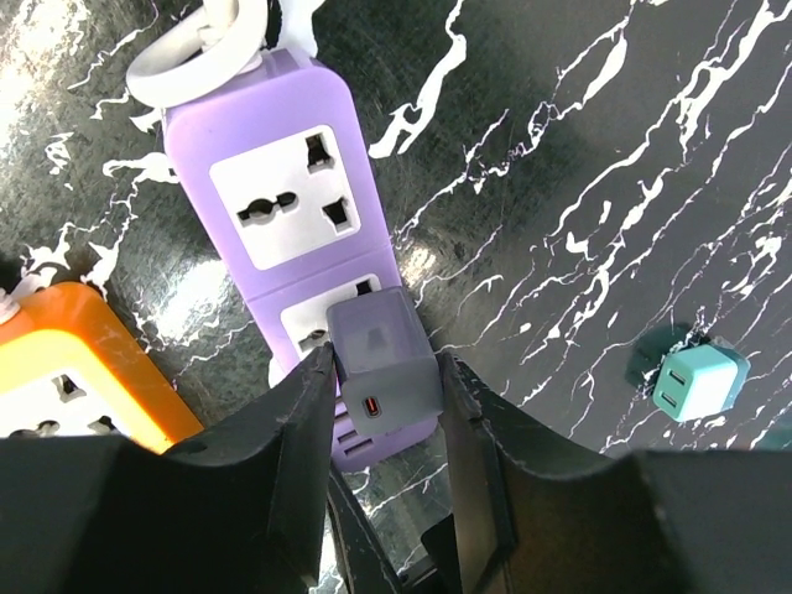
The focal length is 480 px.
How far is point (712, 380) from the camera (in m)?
0.290
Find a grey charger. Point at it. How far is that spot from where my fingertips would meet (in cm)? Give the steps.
Where the fingertips would meet: pixel (391, 364), depth ≈ 14.9 cm
Grey charger: pixel (386, 364), depth ≈ 13.4 cm
Forward = object depth − fingertip depth = 13.4 − 14.9 = -1.5 cm
Right of the fingertips ≈ -0.1 cm
Down from the fingertips ≈ -0.2 cm
Total distance = √(forward² + right² + down²) = √((-1.5)² + (-0.1)² + (-0.2)²) = 1.5 cm
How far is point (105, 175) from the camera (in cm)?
15.1
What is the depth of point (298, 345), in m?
0.161
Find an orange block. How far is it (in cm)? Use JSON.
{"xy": [64, 333], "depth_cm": 13.9}
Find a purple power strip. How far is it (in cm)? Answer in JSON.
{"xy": [290, 95], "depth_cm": 12.0}
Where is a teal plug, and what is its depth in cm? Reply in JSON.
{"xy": [702, 378], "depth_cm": 28.7}
